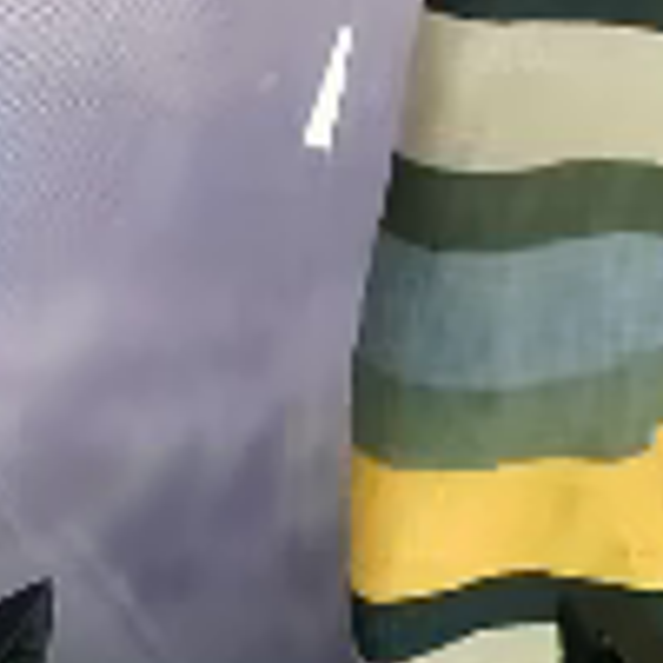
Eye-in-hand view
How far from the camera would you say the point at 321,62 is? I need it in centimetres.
26.4 cm
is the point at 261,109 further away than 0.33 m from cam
no
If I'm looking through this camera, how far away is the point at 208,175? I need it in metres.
0.261 m
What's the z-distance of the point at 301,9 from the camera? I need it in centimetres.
25.8 cm
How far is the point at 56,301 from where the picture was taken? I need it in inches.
10.0 in
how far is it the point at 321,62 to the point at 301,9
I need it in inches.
0.4 in
